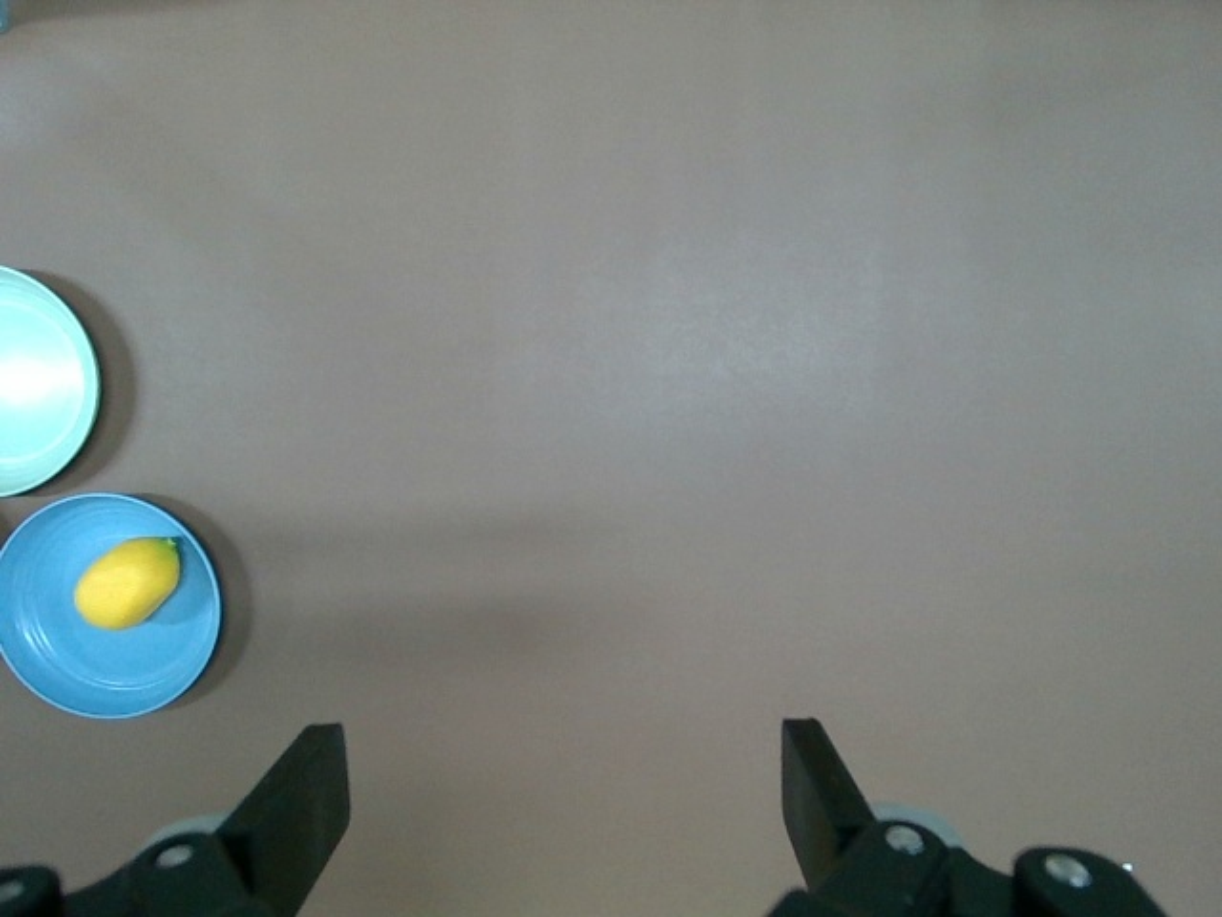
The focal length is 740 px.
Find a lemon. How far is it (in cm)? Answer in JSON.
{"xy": [128, 581], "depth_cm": 58.3}
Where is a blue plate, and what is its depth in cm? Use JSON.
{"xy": [100, 673], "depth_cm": 65.5}
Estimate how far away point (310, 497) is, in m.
0.649
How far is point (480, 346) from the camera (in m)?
0.637
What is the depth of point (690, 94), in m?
0.619
